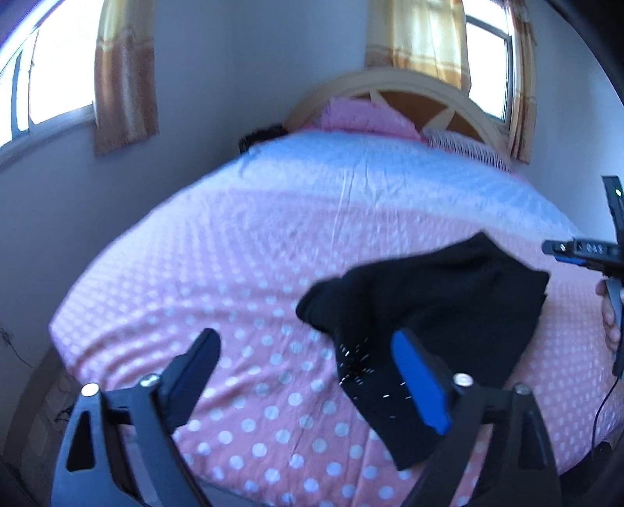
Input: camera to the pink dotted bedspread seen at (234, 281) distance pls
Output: I'd estimate 0.272 m.
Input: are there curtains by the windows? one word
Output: Yes
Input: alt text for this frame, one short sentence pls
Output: A black cloth lies on a pink and blue bed in front of an open gripper.
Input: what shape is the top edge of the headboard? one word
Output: Arched
